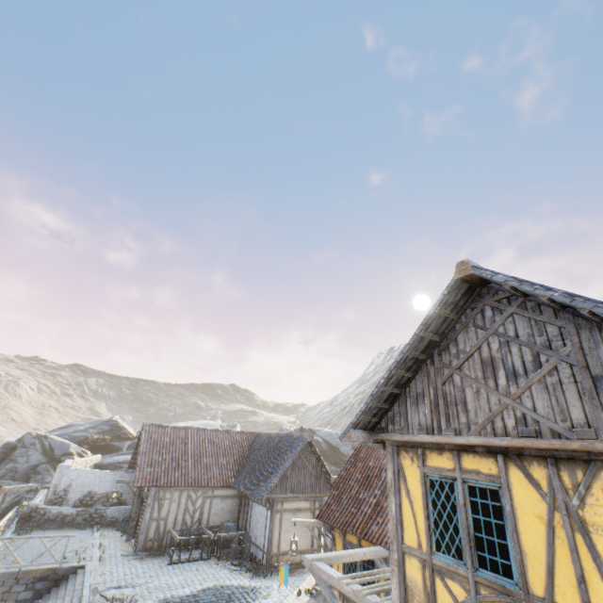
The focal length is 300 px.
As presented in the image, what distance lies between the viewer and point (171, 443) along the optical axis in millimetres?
19016

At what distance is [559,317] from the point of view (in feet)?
15.1

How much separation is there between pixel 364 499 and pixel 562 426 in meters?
9.48

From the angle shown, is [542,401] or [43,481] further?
[43,481]

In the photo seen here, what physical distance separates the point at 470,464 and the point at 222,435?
19314 millimetres

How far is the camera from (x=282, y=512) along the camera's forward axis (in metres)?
15.4

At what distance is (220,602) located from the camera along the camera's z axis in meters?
11.4

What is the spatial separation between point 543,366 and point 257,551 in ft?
55.8

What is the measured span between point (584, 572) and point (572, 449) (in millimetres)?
1484

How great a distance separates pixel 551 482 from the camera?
4.34 metres

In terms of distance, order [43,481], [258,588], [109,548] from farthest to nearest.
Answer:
[43,481] → [109,548] → [258,588]

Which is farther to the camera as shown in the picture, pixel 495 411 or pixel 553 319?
pixel 495 411

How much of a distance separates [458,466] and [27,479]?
33.2 m

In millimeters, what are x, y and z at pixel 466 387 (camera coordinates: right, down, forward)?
(3029, 1579, 5523)

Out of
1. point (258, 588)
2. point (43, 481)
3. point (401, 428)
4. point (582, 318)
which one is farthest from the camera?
point (43, 481)

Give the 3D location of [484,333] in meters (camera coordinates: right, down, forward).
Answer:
(3.35, 0.58, 5.52)

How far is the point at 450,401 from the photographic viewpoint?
571 centimetres

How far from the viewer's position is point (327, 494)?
16.9 meters

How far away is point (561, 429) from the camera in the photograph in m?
4.21

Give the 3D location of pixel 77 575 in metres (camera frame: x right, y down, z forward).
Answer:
(-9.60, 11.74, 12.94)

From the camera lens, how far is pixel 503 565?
180 inches

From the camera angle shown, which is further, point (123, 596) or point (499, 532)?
point (123, 596)

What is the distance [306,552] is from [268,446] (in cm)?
582
